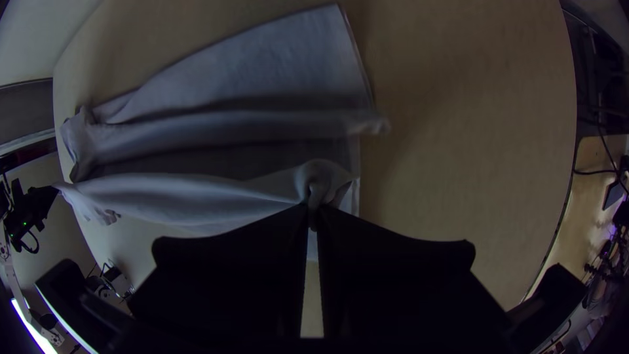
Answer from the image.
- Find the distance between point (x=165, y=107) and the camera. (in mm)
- Around 189mm.
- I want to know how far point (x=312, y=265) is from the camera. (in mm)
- It's about 218mm away.
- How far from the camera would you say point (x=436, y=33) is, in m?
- Maybe 0.154m.
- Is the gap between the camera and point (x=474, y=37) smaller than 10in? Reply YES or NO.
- YES.
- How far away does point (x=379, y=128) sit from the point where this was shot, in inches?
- Point (x=379, y=128) sits about 7.1in away.
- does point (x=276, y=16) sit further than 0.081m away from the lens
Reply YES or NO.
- YES.
